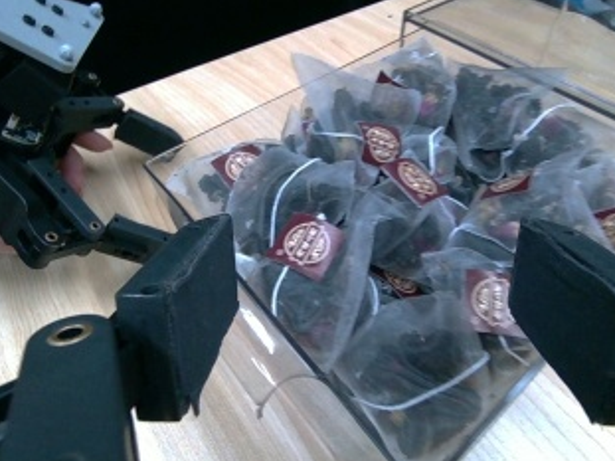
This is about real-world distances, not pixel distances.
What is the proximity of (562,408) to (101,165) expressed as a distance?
0.32 metres

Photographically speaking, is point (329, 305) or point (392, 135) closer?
point (329, 305)

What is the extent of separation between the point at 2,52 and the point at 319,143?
13.9 centimetres

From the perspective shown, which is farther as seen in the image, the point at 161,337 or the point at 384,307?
the point at 384,307

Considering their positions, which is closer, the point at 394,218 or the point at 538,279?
the point at 538,279

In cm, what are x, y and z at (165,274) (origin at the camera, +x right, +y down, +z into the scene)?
(-2.4, 0.7, 7.6)

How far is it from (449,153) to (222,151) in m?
0.09

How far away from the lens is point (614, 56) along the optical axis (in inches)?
12.27

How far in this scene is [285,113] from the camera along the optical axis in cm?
18.9

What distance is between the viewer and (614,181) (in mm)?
148

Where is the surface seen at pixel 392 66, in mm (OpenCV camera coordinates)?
(39, -74, 191)

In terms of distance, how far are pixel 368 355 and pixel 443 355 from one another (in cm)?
2.1

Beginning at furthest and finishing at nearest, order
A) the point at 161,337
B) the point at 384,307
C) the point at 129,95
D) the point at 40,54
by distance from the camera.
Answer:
1. the point at 129,95
2. the point at 40,54
3. the point at 384,307
4. the point at 161,337

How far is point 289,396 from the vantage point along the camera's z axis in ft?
0.66

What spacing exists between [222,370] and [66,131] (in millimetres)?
171

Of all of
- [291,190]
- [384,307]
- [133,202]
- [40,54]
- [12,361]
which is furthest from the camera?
[133,202]

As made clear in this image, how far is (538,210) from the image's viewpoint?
13.9 cm

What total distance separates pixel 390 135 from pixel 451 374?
0.10 meters

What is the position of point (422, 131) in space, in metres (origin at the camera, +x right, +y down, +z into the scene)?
(0.048, -0.041, 0.175)

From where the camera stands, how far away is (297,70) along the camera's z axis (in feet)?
0.53

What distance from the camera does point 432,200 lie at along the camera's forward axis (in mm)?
144

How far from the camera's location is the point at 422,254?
0.463ft

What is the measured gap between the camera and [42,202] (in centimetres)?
21.2
